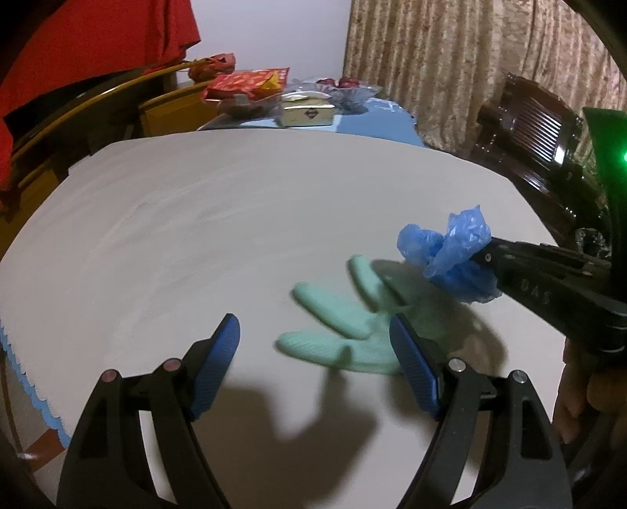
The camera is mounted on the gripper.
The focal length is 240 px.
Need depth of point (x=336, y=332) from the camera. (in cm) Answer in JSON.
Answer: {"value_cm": 18.3}
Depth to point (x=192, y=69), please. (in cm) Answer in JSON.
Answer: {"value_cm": 84.6}
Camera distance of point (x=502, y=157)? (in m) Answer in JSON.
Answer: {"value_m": 0.987}
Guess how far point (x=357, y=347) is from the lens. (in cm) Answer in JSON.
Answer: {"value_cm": 15.8}
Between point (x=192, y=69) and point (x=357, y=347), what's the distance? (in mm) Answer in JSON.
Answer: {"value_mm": 1425}
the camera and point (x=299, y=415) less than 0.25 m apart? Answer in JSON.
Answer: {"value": true}
